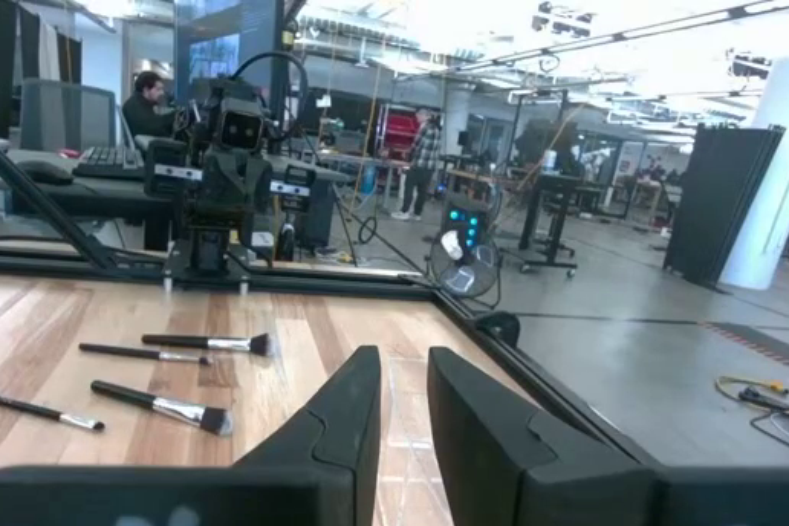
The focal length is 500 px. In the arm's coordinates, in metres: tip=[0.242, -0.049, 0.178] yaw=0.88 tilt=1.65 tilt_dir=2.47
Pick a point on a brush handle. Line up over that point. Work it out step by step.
Brush handle: pixel (132, 396)
Going straight down, the gripper lands: below the image
Error right in the image ~ -0.168 m
Error up in the image ~ 0.284 m
Image right, in the arm's axes = (cos(yaw), sin(yaw)) = (cos(0.88), sin(0.88)) = (0.637, 0.771)
Image up, in the arm's axes = (-sin(yaw), cos(yaw)) = (-0.771, 0.637)
Move = error right * image right + error up * image up = -0.168 * (0.637, 0.771) + 0.284 * (-0.771, 0.637) = (-0.326, 0.051) m
New position = tip + move = (0.242, -0.049) + (-0.326, 0.051) = (-0.084, 0.002) m
Distance to move = sqrt((-0.326)**2 + 0.051**2) = 0.330 m
Lined up to begin with (within 0.02 m)? 0.330 >= 0.02, so no
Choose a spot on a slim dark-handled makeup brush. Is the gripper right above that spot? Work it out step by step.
Slim dark-handled makeup brush: pixel (210, 418)
Going straight down, the gripper lands: below the image
Error right in the image ~ -0.095 m
Error up in the image ~ 0.265 m
Image right, in the arm's axes = (cos(yaw), sin(yaw)) = (cos(0.88), sin(0.88)) = (0.637, 0.771)
Image up, in the arm's axes = (-sin(yaw), cos(yaw)) = (-0.771, 0.637)
Move = error right * image right + error up * image up = -0.095 * (0.637, 0.771) + 0.265 * (-0.771, 0.637) = (-0.265, 0.096) m
New position = tip + move = (0.242, -0.049) + (-0.265, 0.096) = (-0.023, 0.047) m
Distance to move = sqrt((-0.265)**2 + 0.096**2) = 0.282 m
Lined up (within 0.02 m)? 0.282 >= 0.02, so no
